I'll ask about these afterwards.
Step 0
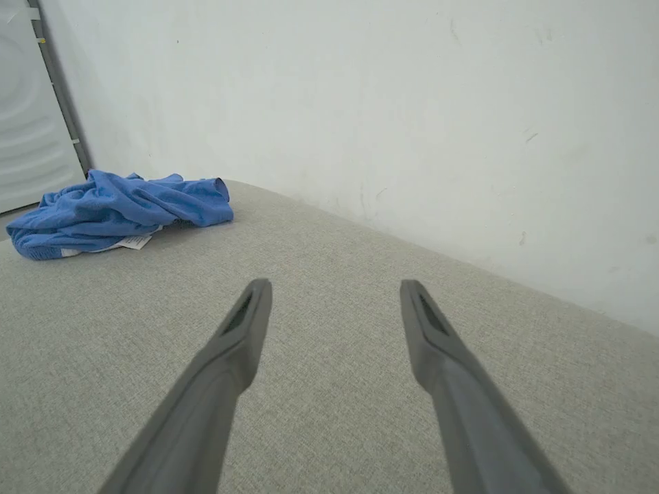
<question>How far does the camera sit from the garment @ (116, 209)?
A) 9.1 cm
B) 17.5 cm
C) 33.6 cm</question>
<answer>C</answer>
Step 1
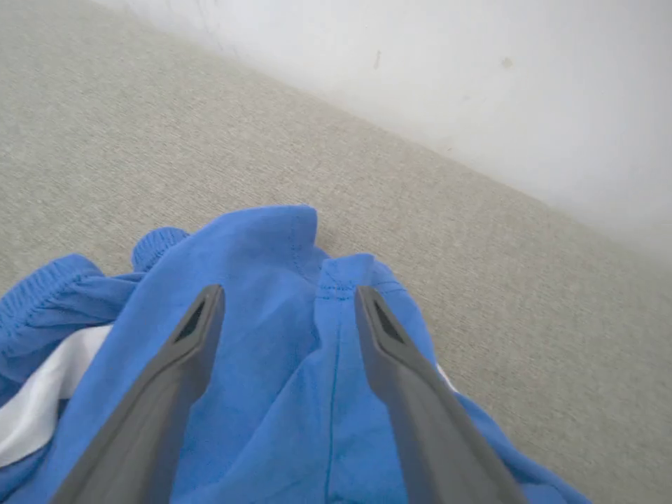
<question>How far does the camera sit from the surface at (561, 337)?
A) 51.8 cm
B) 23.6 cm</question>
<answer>B</answer>
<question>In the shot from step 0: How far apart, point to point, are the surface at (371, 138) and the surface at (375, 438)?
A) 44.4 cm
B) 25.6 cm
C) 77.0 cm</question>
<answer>A</answer>
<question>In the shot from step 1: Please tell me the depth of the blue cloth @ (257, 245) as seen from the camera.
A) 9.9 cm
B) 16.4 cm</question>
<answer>B</answer>
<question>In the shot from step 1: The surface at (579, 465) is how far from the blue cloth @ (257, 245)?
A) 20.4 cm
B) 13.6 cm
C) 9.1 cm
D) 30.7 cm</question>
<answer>A</answer>
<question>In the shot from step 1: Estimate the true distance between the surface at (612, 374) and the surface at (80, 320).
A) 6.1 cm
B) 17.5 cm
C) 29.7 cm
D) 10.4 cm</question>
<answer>C</answer>
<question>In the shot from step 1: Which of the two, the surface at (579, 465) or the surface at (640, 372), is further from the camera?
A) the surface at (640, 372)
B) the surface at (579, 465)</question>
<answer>A</answer>
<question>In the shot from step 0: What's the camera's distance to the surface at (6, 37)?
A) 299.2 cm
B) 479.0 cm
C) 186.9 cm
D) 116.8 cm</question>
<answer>D</answer>
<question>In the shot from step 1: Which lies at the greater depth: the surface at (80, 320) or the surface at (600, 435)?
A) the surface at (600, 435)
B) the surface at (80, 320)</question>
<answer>A</answer>
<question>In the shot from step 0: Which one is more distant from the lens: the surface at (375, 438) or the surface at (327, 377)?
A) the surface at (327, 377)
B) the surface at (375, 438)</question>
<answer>A</answer>
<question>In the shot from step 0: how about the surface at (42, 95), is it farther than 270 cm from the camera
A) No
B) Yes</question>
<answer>A</answer>
